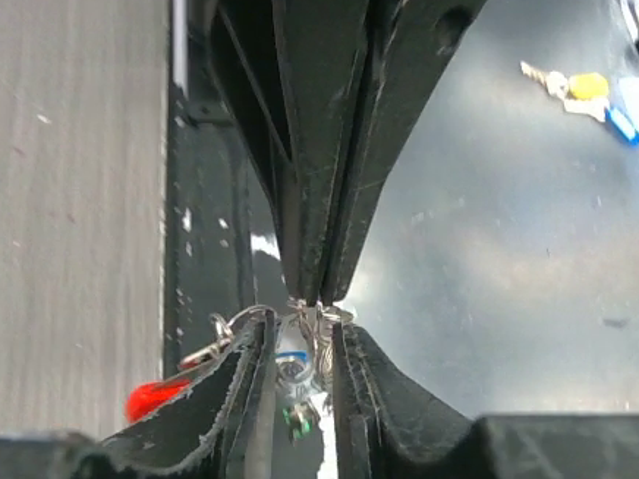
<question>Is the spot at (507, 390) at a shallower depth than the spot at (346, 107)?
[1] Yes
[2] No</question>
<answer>[2] No</answer>
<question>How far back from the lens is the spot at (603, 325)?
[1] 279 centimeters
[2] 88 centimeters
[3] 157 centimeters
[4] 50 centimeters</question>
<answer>[4] 50 centimeters</answer>
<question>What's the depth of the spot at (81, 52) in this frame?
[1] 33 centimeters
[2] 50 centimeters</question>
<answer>[2] 50 centimeters</answer>
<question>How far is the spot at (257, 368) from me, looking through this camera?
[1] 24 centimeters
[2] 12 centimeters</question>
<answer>[2] 12 centimeters</answer>
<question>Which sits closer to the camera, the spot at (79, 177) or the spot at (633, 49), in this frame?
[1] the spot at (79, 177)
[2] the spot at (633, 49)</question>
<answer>[1] the spot at (79, 177)</answer>
